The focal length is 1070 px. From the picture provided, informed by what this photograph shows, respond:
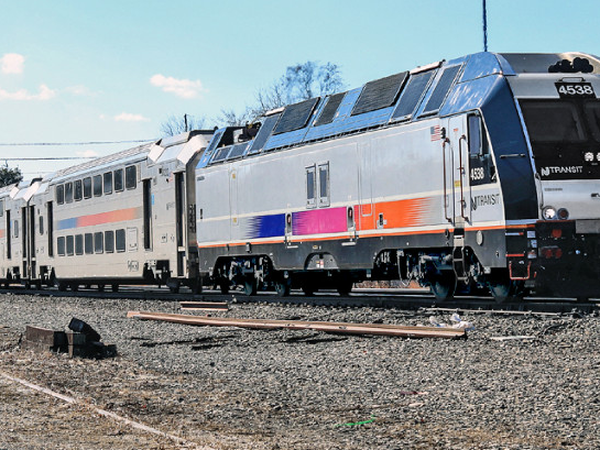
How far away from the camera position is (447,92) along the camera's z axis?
16.5 metres

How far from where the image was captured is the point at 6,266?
132 feet

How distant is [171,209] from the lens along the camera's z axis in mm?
26539

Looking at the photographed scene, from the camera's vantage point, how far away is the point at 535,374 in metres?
10.9

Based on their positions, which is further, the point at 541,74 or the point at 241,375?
the point at 541,74

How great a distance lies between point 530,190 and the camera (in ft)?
48.8

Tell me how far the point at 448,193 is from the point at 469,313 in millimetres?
1848

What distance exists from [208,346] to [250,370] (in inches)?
109

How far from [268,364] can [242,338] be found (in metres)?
2.86

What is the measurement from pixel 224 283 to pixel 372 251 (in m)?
7.47

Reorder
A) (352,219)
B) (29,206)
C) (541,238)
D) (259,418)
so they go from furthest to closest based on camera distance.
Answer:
1. (29,206)
2. (352,219)
3. (541,238)
4. (259,418)

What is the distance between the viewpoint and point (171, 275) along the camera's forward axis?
2668 centimetres

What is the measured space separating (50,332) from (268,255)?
22.6 ft

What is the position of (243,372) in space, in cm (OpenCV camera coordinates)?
(-66, 173, 1256)

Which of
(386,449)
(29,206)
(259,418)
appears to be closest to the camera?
(386,449)

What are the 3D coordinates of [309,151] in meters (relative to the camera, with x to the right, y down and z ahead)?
(0.19, -1.41, 20.29)

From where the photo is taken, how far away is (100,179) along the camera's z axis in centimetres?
3111

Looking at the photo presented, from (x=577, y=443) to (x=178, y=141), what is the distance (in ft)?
66.2

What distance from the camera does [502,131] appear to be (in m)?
15.2

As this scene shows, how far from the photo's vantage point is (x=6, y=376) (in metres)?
12.6

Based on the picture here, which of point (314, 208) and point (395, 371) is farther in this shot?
point (314, 208)

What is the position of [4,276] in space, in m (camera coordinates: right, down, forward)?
(-11.07, 1.94, 40.12)
